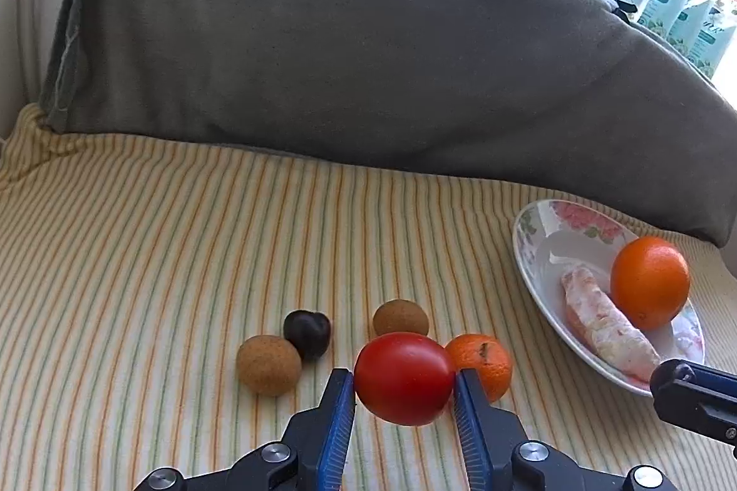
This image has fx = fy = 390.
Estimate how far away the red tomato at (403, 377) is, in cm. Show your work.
Physical span ≈ 2.9 cm
Opposite edges: (394, 423), (412, 333)
Span in pixels = √((412 - 394)² + (423 - 333)²) = 92 px
Depth = focal length · physical span / span in pixels = 390 · 2.9 / 92 = 12.3 cm
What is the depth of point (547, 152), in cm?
30.9
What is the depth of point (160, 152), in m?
0.228
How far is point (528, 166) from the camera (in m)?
0.317
